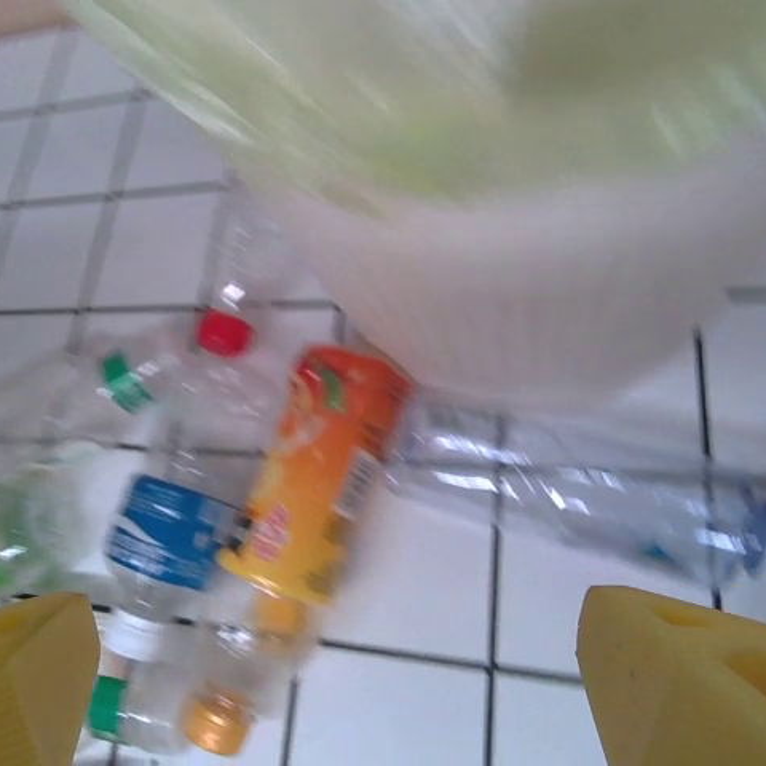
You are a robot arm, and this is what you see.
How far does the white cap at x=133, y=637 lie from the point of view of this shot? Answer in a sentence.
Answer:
The camera is 31.8 cm from the white cap at x=133, y=637.
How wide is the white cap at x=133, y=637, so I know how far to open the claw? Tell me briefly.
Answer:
Around 2.7 cm across.
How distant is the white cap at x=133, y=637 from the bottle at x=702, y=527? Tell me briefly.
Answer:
Just about 28.5 cm.
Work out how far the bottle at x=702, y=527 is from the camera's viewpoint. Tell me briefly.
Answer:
Looks like 29.9 cm.
